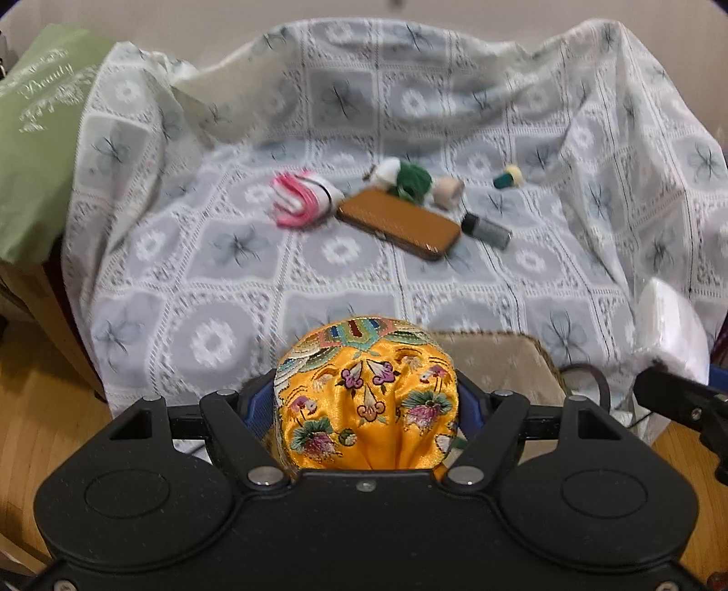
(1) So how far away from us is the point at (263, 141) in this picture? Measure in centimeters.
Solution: 55.7 cm, roughly.
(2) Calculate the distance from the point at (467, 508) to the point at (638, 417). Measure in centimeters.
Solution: They're about 47.0 cm apart.
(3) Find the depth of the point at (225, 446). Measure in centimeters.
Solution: It's roughly 6.8 cm from the lens.
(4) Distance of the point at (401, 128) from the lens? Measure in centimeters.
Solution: Estimated at 52.5 cm.
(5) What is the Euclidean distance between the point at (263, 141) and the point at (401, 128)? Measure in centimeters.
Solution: I'd say 25.2 cm.
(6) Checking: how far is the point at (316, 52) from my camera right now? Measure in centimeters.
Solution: The camera is 43.0 cm from the point at (316, 52).
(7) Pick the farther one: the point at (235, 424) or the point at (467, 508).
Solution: The point at (235, 424) is more distant.
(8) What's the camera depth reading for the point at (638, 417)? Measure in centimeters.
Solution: 33.2 cm.
